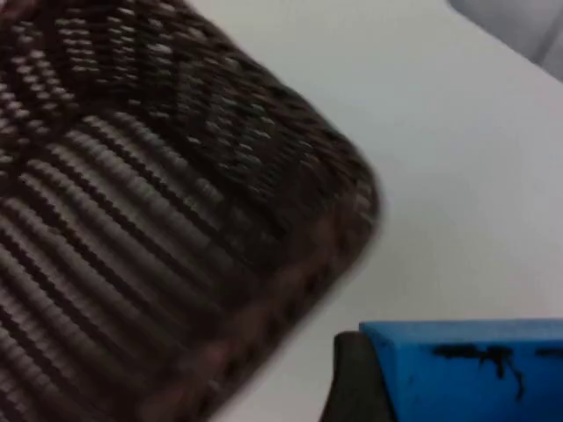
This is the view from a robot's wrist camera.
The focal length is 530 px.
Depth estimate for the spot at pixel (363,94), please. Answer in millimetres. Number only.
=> 466
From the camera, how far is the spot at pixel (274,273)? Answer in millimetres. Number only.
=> 384
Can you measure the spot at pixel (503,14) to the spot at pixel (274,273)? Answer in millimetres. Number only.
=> 344
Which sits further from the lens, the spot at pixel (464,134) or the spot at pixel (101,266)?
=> spot at pixel (464,134)
